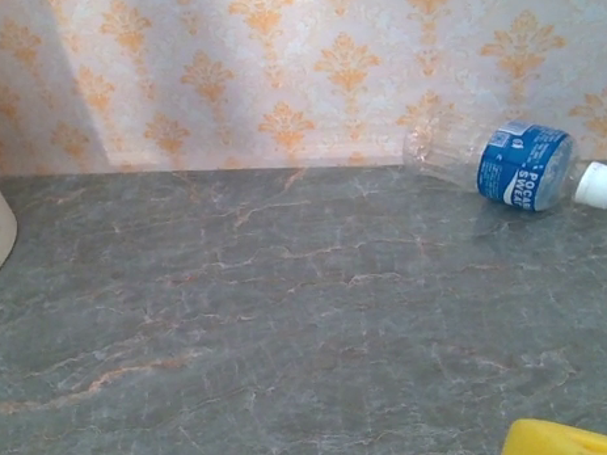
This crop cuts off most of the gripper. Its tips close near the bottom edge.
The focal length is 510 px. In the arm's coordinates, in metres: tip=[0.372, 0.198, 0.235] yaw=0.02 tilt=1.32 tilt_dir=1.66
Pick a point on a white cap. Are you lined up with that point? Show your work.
White cap: at (599, 184)
Spot straight below the gripper: below the picture
Gap right in the picture ≈ 0.212 m
Gap up in the picture ≈ 0.255 m
Picture right, in the arm's axes = (cos(yaw), sin(yaw)) = (cos(0.02), sin(0.02)) = (1.000, 0.020)
Picture up, in the arm's axes = (-sin(yaw), cos(yaw)) = (-0.020, 1.000)
Move = gap right × picture right + gap up × picture up = 0.212 × (1.000, 0.020) + 0.255 × (-0.020, 1.000) = (0.207, 0.259) m
Goal = tip + move = (0.372, 0.198) + (0.207, 0.259) = (0.579, 0.457) m
Length of the move = √(0.207² + 0.259²) = 0.332 m
Lined up (within 0.02 m)? 0.332 ≥ 0.02, so no
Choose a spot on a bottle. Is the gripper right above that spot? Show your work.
Bottle: at (521, 164)
Spot straight below the gripper: below the picture
Gap right in the picture ≈ 0.168 m
Gap up in the picture ≈ 0.280 m
Picture right, in the arm's axes = (cos(yaw), sin(yaw)) = (cos(0.02), sin(0.02)) = (1.000, 0.020)
Picture up, in the arm's axes = (-sin(yaw), cos(yaw)) = (-0.020, 1.000)
Move = gap right × picture right + gap up × picture up = 0.168 × (1.000, 0.020) + 0.280 × (-0.020, 1.000) = (0.162, 0.283) m
Goal = tip + move = (0.372, 0.198) + (0.162, 0.283) = (0.534, 0.481) m
Length of the move = √(0.162² + 0.283²) = 0.326 m
Lined up (within 0.02 m)? 0.326 ≥ 0.02, so no
